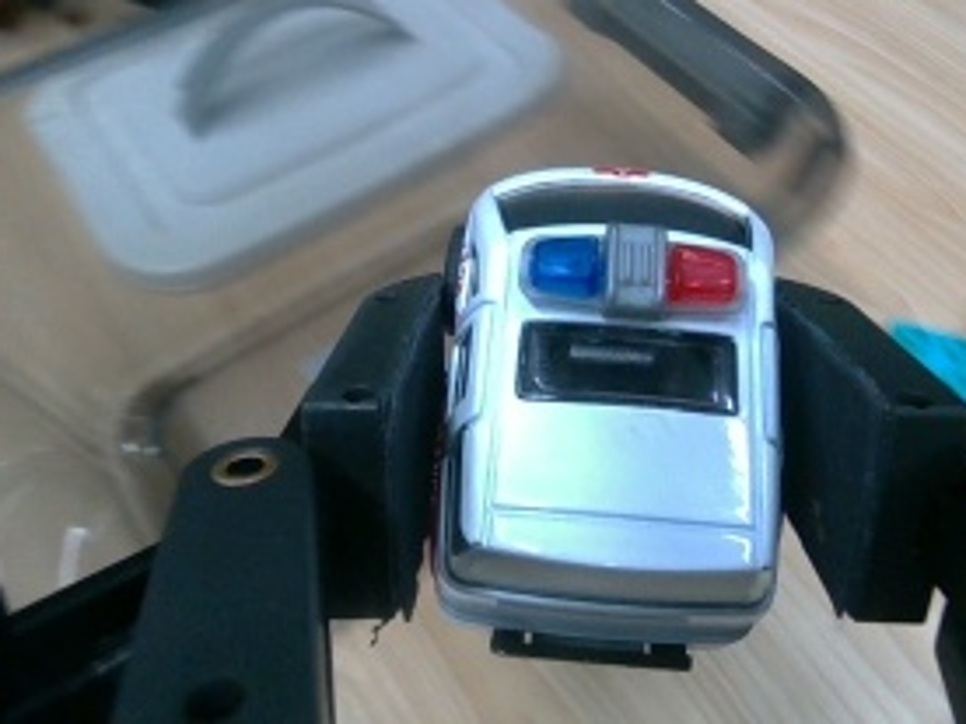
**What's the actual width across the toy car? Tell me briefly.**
roughly 3.8 cm

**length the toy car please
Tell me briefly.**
It comes to about 6.0 cm.

